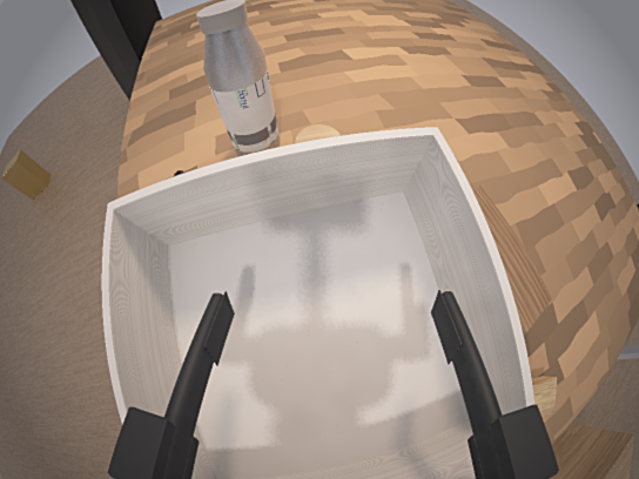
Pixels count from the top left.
Seen from the camera, which is farther off, the bottle at 239,76 or the bin at 315,324? Tell me briefly.
the bin
distance from camera to the surface at 582,126 in cm? A rough figure will do. Tell me briefly.
Close to 28 cm.
How far off is the bin at 315,324 from the bottle at 239,76 in cm? A rough figure will do. Tell me briefly.
Approximately 17 cm.
whats closer to the camera the surface at 296,24 or the surface at 99,193
Tell me briefly.
I'd say the surface at 296,24.
Is the distance from the camera to the surface at 76,188 smaller than the distance from the camera to the surface at 428,198?
No
For this image, determine the depth of the surface at 402,268. (Unit: cm) A rough figure will do. Tell me briefly.
Roughly 19 cm from the viewpoint.
